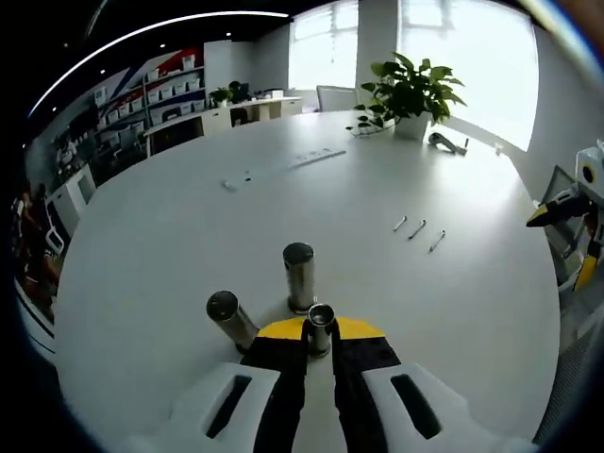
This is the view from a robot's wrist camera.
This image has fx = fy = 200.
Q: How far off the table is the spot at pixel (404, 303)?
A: About 0.0 cm.
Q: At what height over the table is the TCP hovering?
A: About 3.7 cm.
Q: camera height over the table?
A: About 15.7 cm.
